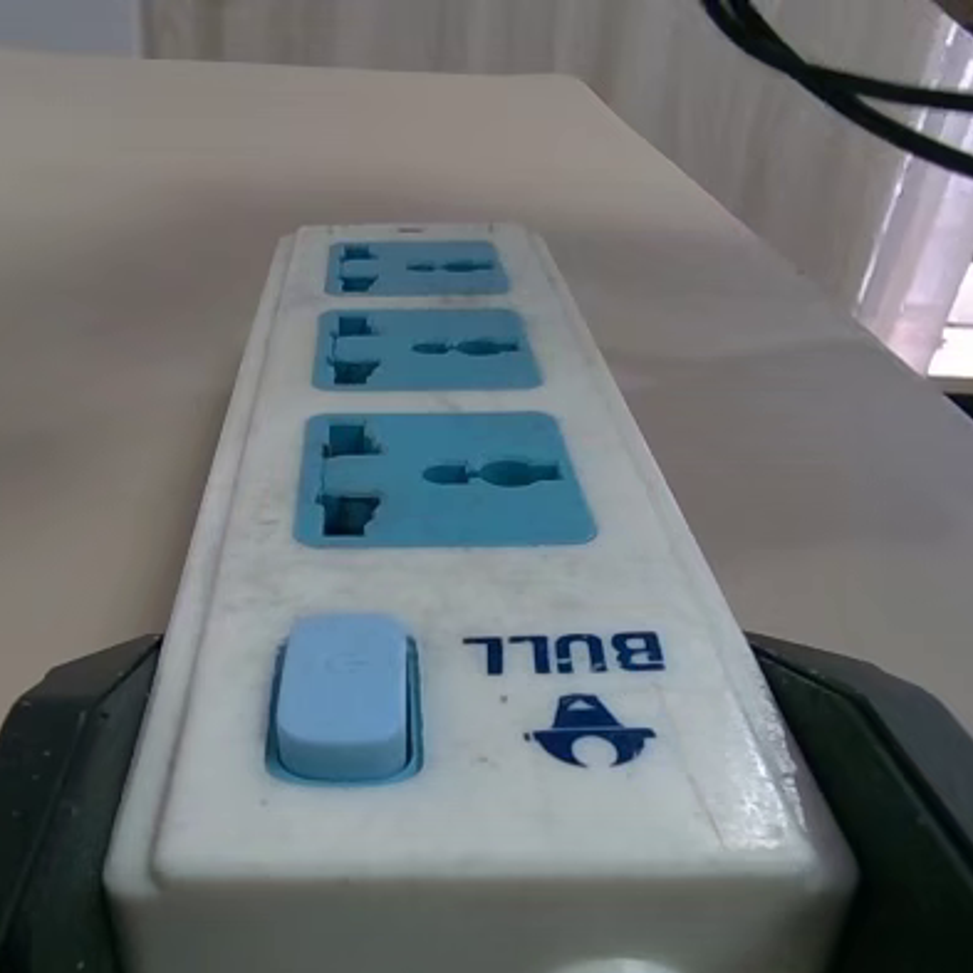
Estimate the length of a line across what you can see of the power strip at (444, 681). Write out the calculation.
True span ≈ 5.8 cm
Opposite edges: (137, 760), (725, 610)
Span in the image = √((725 − 137)² + (760 − 610)²) = 607 px
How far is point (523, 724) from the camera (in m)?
0.084
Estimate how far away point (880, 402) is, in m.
0.221
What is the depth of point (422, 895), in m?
0.073
